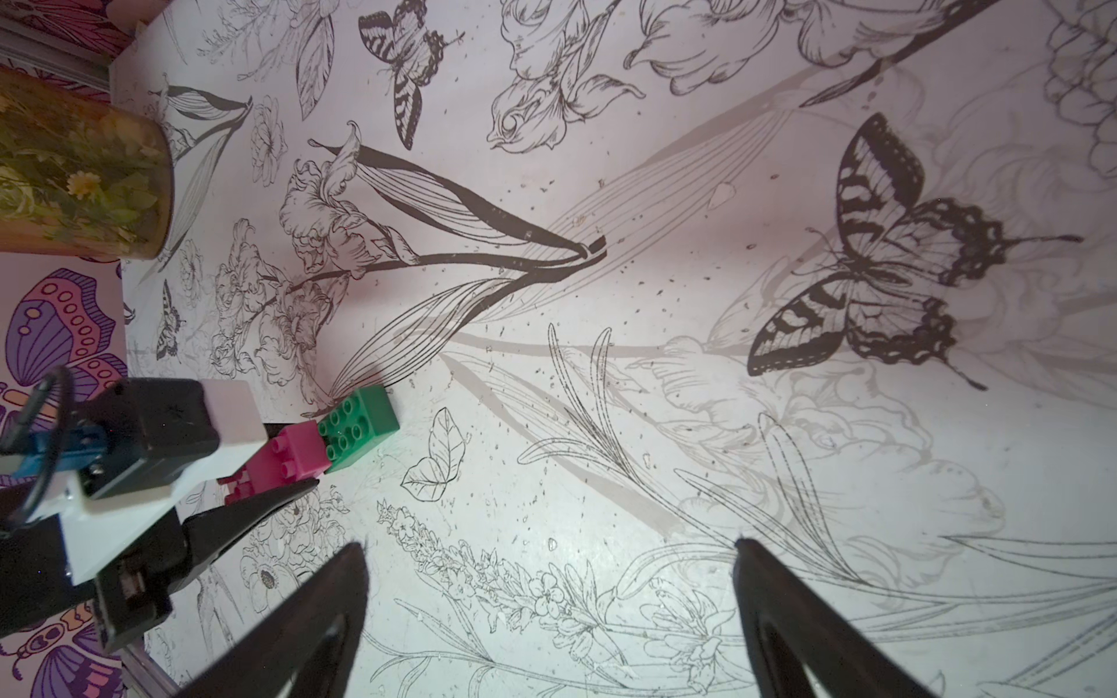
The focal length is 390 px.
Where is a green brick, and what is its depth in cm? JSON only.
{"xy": [358, 425], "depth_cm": 24.5}
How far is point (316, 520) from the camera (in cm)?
30.9
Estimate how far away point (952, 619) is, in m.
0.130
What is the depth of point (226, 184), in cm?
35.6
